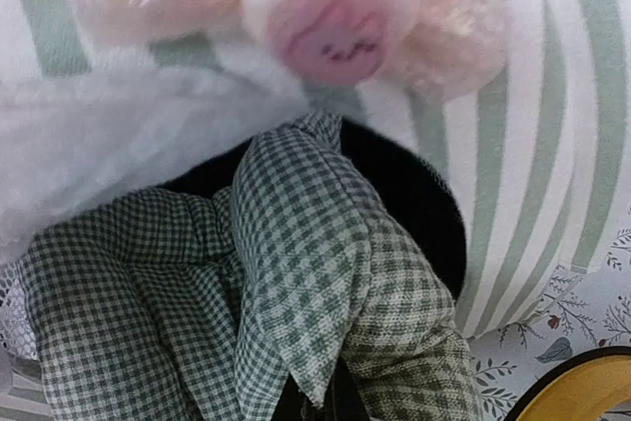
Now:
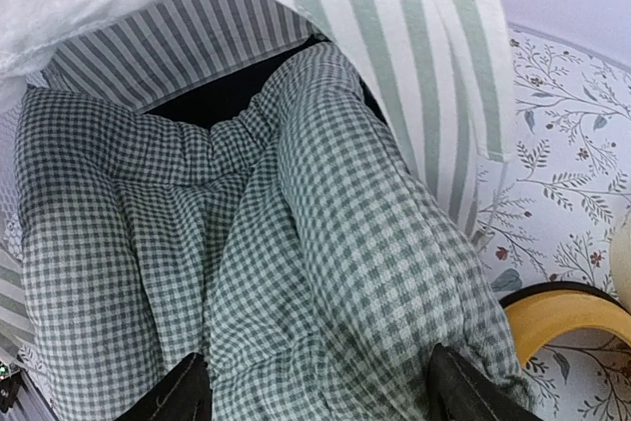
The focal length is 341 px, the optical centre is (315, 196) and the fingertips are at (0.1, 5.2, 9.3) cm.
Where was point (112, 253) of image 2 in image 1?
[146, 356]
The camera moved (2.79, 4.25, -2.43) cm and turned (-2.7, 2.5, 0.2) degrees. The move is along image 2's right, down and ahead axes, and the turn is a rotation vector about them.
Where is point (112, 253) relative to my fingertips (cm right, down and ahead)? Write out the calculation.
Same point in image 1: (146, 356)
Lens distortion: too large to triangulate
Estimated depth: about 18.1 cm
Right of the camera: about -12.4 cm
Down from the camera: about 3.5 cm
From the fingertips = (right, down, depth) - fingertips = (-12.4, 3.5, 18.1) - (0.1, 5.2, 9.3) = (-12.5, -1.7, 8.8) cm
Between the fingers? no
